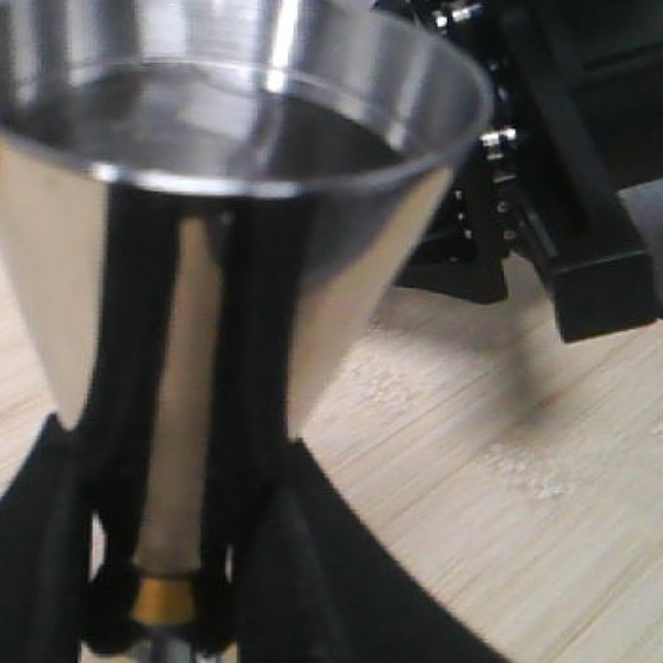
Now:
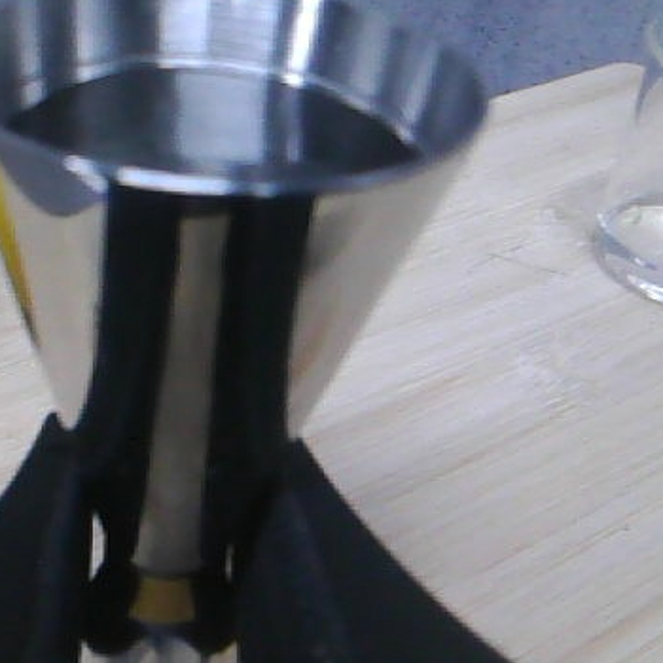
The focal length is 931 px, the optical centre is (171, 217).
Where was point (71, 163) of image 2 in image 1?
moved
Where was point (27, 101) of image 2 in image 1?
moved
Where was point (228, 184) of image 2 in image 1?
moved
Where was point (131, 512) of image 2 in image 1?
on the gripper
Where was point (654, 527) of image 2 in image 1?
hidden
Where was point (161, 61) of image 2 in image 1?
moved
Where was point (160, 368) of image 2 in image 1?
moved
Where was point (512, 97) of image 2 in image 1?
hidden
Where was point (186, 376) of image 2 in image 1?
moved
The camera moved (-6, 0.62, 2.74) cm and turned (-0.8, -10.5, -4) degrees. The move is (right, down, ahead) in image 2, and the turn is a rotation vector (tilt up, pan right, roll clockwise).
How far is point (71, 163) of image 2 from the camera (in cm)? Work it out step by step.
Same point in image 1: it moved, so can't triangulate
Estimated depth ≈ 6.2 cm
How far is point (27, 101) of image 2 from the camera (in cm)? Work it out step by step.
Same point in image 1: it moved, so can't triangulate
Estimated depth ≈ 9.4 cm
